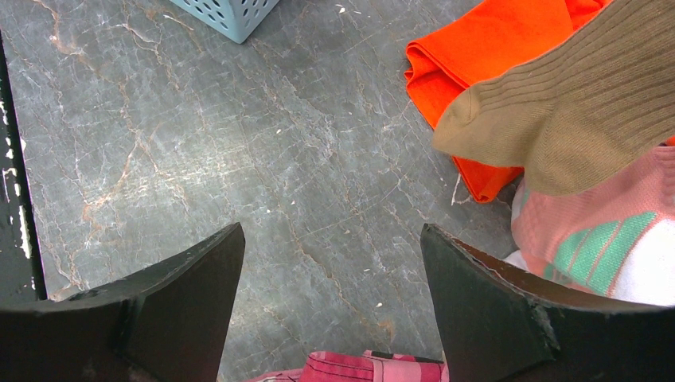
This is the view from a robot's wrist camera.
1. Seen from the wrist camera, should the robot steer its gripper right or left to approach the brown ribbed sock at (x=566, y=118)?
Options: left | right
right
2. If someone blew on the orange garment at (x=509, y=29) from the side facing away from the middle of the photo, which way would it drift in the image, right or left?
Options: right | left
left
